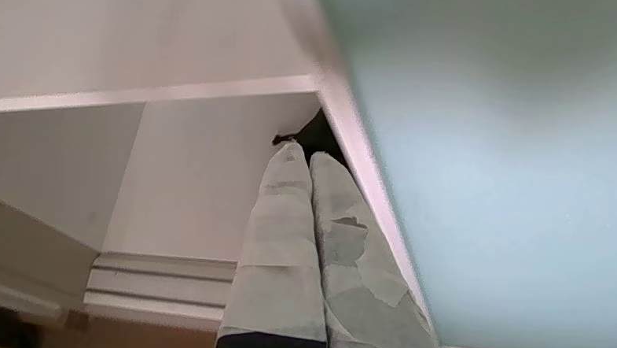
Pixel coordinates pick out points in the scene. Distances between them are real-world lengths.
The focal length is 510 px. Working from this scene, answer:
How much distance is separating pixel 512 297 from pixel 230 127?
639mm

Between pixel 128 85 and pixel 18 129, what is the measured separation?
0.427 meters

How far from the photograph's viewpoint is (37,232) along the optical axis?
751 millimetres

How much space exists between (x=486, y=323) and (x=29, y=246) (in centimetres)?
65.2

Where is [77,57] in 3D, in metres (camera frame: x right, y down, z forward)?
(-0.197, -0.099, 0.414)

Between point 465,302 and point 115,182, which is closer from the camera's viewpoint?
point 465,302

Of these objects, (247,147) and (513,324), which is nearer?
(513,324)

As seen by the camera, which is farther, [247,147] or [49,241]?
[247,147]

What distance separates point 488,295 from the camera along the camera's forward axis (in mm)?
444

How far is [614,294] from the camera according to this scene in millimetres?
384

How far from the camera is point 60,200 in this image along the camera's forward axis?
0.779 meters

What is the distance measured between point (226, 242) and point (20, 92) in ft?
1.579

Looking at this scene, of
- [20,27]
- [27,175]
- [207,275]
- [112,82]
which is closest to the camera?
[112,82]

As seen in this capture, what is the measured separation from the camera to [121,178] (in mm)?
916

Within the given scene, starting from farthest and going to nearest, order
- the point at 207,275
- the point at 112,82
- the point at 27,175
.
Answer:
1. the point at 207,275
2. the point at 27,175
3. the point at 112,82

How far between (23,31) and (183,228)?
48.7 centimetres

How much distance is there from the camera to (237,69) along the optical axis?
35.7 centimetres

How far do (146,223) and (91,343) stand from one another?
0.249 m

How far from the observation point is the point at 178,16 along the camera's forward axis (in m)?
0.399

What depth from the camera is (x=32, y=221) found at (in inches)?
29.23

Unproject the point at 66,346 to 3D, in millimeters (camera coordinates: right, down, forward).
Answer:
(-461, 326, 903)

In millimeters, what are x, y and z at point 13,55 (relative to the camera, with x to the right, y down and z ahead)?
(-272, -109, 443)

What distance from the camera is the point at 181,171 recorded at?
3.077 feet
